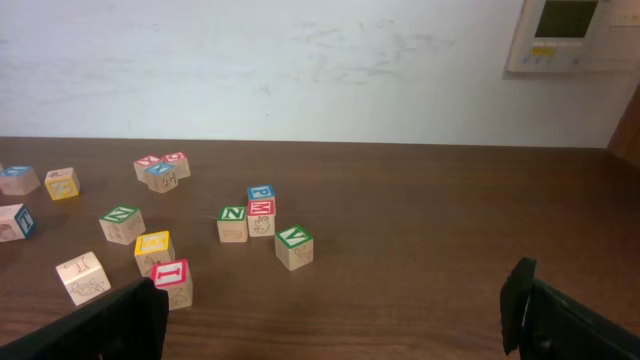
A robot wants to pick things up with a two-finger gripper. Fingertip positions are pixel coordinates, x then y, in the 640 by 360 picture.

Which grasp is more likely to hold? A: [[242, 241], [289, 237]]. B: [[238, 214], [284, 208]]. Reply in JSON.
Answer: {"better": "B", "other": "finger_hits_object"}

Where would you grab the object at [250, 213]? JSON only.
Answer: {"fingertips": [[215, 222], [284, 214]]}

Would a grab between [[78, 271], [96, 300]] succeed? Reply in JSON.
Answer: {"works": true}

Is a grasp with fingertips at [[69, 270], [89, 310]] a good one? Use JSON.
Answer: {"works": true}

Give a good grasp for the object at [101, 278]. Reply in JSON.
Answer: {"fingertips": [[42, 306], [126, 267]]}

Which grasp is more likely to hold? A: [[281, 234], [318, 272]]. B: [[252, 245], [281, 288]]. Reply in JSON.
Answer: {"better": "A", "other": "misses"}

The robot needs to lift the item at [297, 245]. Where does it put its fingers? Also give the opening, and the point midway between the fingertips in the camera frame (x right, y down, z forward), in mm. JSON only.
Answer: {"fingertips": [[264, 247], [325, 257]], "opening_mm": 68, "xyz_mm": [-24, 79, 348]}

